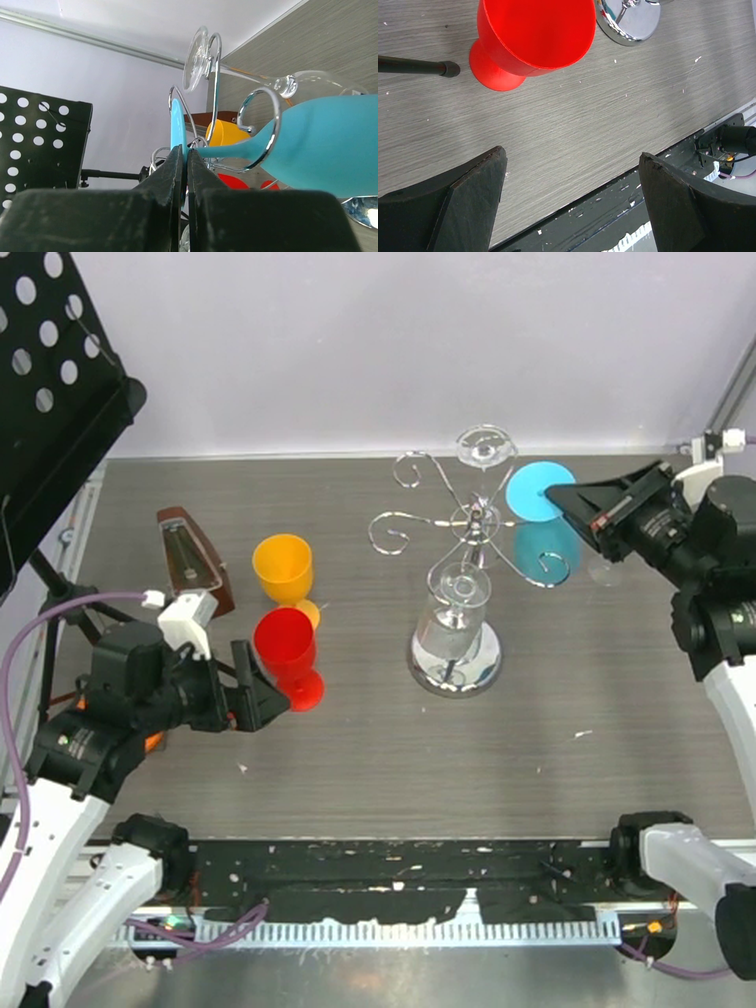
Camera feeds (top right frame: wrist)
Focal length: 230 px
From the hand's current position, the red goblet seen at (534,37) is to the left.
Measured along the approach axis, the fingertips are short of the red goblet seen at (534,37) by 13.0 centimetres.
